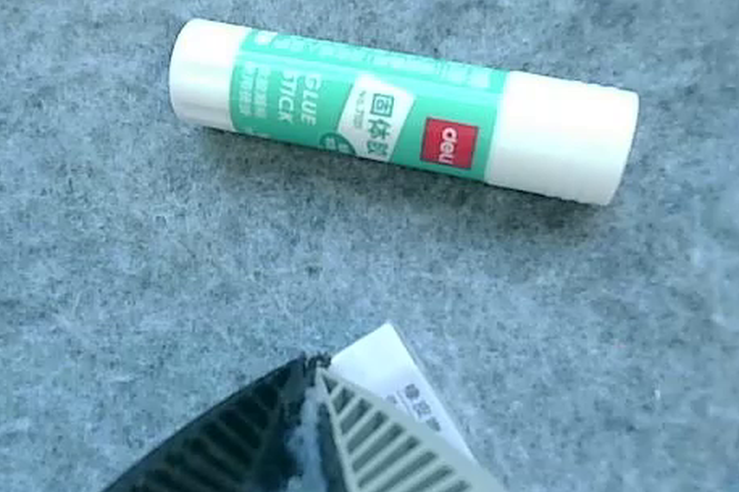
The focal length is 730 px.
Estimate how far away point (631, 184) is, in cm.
13.5
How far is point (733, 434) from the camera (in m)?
0.126
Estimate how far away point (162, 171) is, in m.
0.149
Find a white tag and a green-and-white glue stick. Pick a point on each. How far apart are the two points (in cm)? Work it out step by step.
White tag: at (378, 360), depth ≈ 13.9 cm
Green-and-white glue stick: at (507, 129), depth ≈ 12.6 cm
Gap in the image plane ≈ 4.7 cm
Depth gap = 13.9 - 12.6 = 1.3 cm
Distance = sqrt(gap in the image plane^2 + depth gap^2) = sqrt(4.7^2 + 1.3^2) = 4.9 cm
